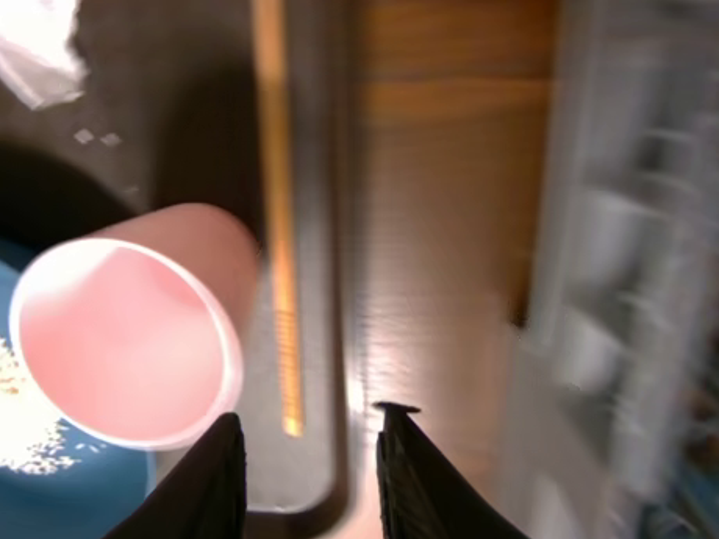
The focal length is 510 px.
distance from camera to point (21, 446):
10.9 inches
distance from camera to point (452, 478):
2.8 inches
distance from camera to point (218, 22):
7.7 inches
distance from camera to point (316, 449):
10.7 inches
distance from camera to point (335, 25):
7.7 inches
